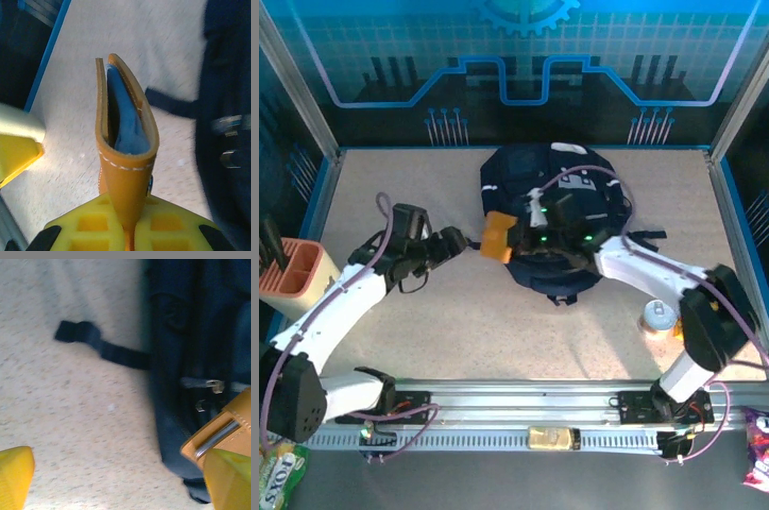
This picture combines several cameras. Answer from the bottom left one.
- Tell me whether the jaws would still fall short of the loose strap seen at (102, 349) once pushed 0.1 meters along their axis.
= Yes
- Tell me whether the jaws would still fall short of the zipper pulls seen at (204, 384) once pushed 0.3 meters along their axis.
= No
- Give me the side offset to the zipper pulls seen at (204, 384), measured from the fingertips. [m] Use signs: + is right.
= 0.093
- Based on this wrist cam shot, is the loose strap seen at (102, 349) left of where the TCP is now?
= Yes
